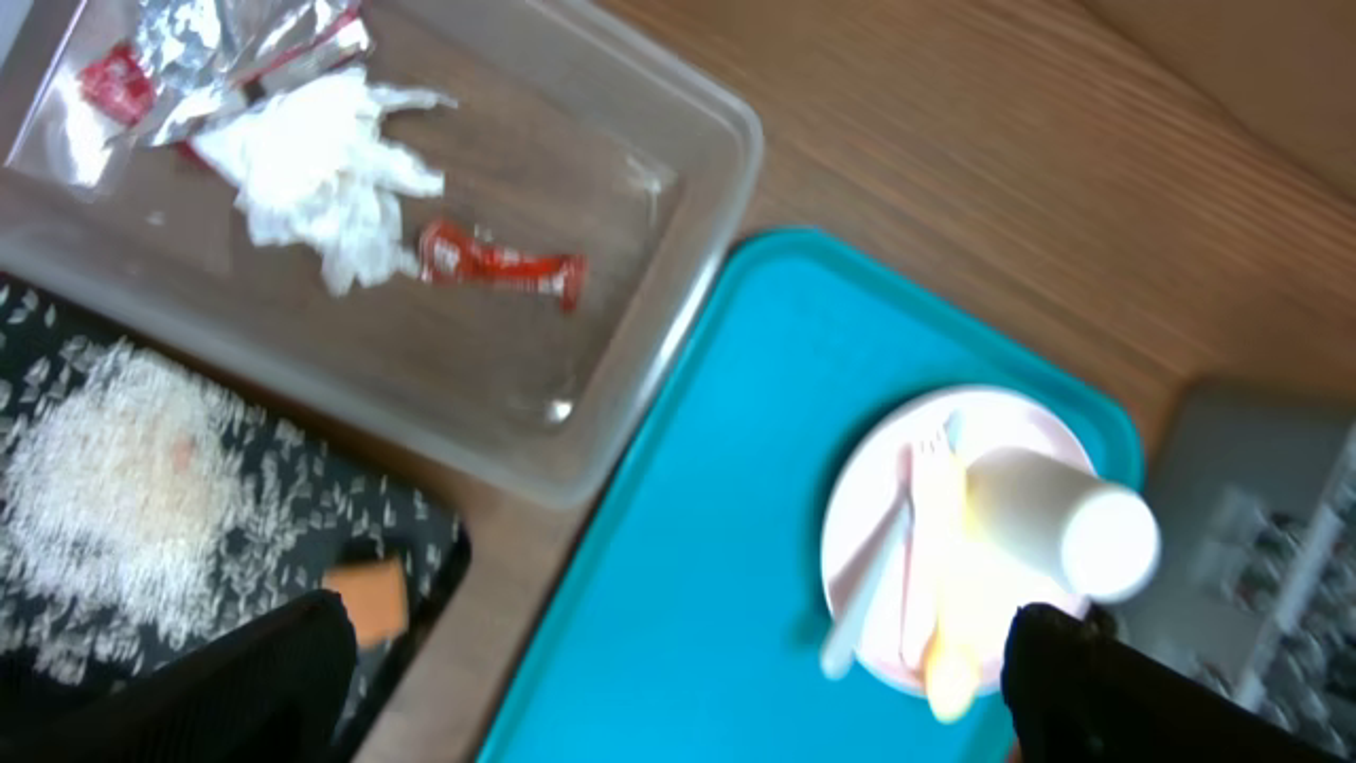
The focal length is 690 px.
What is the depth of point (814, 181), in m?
0.389
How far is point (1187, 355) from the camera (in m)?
0.448
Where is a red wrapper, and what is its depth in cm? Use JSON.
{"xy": [458, 261], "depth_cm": 33.7}
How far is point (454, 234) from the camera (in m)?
0.337
